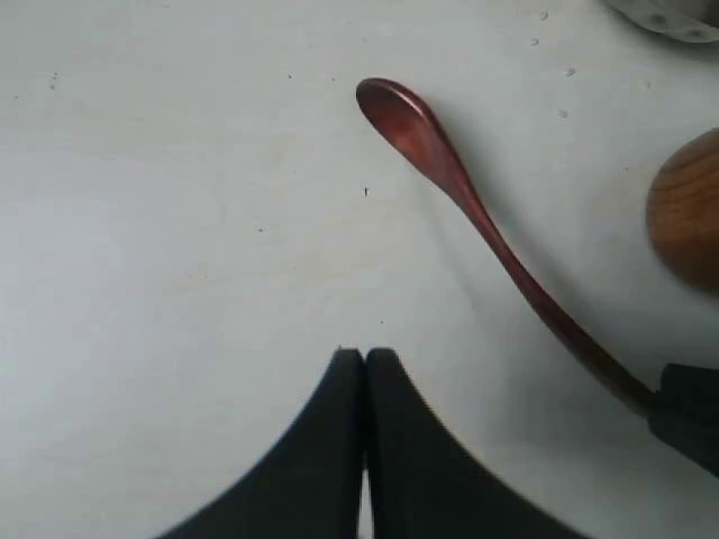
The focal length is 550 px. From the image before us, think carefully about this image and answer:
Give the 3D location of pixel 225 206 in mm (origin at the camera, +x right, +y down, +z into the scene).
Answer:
(-57, -17, 238)

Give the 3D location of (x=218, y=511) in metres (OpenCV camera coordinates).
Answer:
(-0.016, 0.030, 0.062)

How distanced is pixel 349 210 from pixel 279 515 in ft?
0.620

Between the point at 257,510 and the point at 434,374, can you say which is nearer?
the point at 257,510

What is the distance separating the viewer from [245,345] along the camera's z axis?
0.233 metres

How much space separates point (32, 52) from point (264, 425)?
0.185 metres

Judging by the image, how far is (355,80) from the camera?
9.93 inches

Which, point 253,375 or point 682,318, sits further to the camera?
point 682,318

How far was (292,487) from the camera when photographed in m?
0.068

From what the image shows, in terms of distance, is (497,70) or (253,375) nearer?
(253,375)

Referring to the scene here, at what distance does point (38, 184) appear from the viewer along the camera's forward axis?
0.230 m

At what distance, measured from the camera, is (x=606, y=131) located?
0.867 feet

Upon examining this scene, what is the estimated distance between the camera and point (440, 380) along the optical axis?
0.790ft

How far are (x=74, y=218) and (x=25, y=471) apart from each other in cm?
10.1

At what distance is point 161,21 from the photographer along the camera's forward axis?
0.245 m

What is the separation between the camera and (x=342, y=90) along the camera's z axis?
0.251 m

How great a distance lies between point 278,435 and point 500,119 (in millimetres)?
172

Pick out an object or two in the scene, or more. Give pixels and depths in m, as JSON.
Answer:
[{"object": "cup", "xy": [688, 207], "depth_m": 0.212}, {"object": "spoon", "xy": [449, 168], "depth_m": 0.235}]
